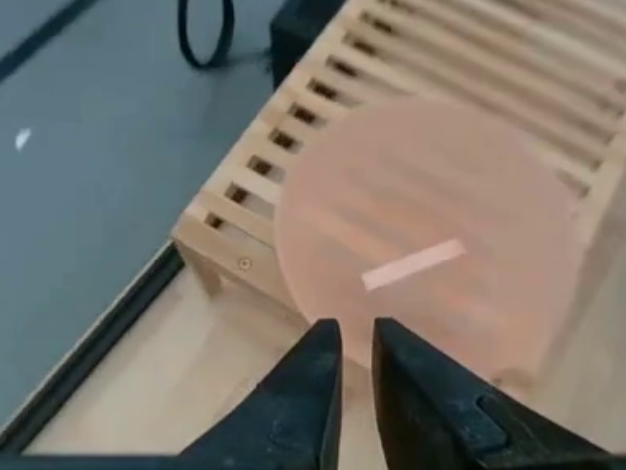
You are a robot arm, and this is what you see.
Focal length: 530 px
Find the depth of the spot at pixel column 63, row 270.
about 1.380 m
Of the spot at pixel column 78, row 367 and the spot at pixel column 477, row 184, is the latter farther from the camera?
no
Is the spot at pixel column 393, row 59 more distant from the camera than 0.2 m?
yes
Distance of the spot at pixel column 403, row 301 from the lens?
about 0.298 m
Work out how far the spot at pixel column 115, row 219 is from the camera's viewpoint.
about 1.436 m
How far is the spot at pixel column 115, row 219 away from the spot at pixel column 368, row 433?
about 1.148 m
